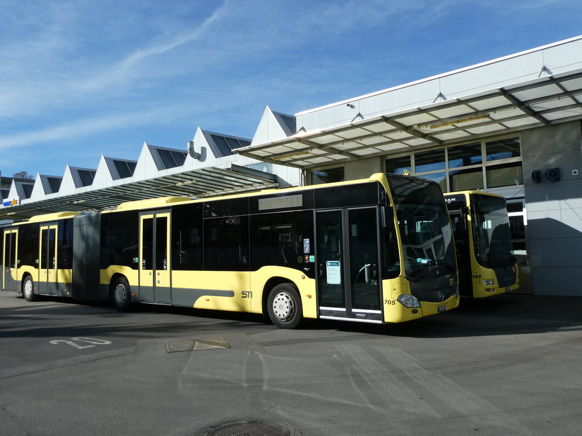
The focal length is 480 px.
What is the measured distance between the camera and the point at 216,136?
87.5 feet

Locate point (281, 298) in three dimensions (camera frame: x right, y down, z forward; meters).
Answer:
(-0.21, 1.71, 10.23)

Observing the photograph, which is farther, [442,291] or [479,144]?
[479,144]

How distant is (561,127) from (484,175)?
2722 mm

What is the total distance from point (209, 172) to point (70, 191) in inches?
910

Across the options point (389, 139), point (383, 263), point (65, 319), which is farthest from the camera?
point (389, 139)

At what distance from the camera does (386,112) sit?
18040 millimetres

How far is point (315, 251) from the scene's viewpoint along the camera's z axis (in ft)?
31.8

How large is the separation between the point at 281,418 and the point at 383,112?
14899 millimetres

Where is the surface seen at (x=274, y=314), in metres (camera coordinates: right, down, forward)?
(-0.35, 2.07, 10.34)

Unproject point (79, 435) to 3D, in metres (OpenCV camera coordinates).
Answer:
(-1.98, 2.03, 4.49)

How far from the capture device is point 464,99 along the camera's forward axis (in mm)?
12146

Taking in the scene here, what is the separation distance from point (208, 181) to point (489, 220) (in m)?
12.7

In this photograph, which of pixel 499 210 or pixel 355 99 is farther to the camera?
pixel 355 99

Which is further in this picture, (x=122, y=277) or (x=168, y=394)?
(x=122, y=277)

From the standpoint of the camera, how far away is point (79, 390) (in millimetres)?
5985

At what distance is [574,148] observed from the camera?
14733 mm

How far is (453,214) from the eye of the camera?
41.8 ft

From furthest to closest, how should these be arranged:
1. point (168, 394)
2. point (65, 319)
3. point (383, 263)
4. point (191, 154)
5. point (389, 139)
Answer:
point (191, 154), point (389, 139), point (65, 319), point (383, 263), point (168, 394)

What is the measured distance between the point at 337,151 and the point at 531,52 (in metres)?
6.94

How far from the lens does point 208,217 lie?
11.8 meters

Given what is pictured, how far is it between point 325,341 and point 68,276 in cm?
1038

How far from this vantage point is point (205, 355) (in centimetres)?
787
